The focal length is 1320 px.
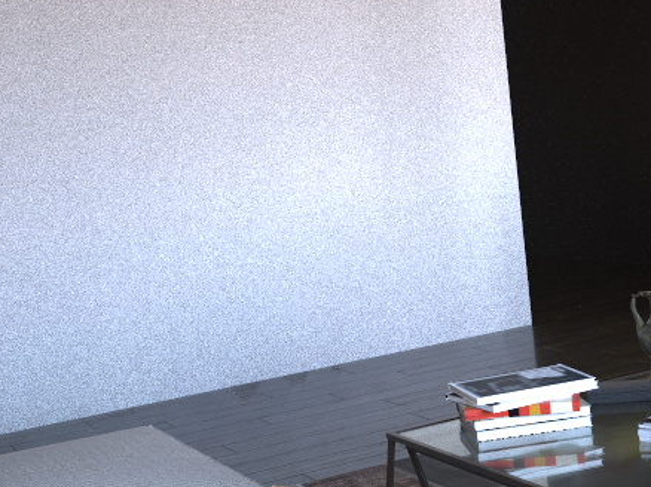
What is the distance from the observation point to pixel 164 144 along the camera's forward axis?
222 inches

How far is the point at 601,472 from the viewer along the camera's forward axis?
7.82 feet

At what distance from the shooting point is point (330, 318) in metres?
5.97

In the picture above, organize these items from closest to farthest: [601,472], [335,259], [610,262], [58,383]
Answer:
[601,472], [58,383], [335,259], [610,262]

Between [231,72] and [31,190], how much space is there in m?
1.00

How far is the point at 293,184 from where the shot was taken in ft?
19.3

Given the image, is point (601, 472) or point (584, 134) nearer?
point (601, 472)

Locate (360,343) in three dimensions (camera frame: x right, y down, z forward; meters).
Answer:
(0.16, 0.46, 6.04)

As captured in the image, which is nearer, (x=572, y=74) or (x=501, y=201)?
(x=501, y=201)

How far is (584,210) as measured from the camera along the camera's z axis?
27.8ft

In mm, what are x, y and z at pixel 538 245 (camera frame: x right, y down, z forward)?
(1463, 16, 9023)

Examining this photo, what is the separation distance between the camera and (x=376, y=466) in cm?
412

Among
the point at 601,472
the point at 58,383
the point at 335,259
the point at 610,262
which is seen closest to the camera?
the point at 601,472

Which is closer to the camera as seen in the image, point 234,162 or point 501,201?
point 234,162

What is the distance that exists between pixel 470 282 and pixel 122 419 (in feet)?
6.03

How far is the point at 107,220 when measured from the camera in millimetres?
5539

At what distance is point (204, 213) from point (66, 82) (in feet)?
2.58

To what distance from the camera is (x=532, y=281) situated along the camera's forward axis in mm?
7891

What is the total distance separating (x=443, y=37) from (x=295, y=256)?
48.8 inches

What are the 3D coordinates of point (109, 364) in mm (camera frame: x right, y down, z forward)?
(-910, 511, 5559)

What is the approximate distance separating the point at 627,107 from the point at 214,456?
14.1 feet

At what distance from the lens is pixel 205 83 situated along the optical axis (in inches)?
224

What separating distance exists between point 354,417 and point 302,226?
127 centimetres
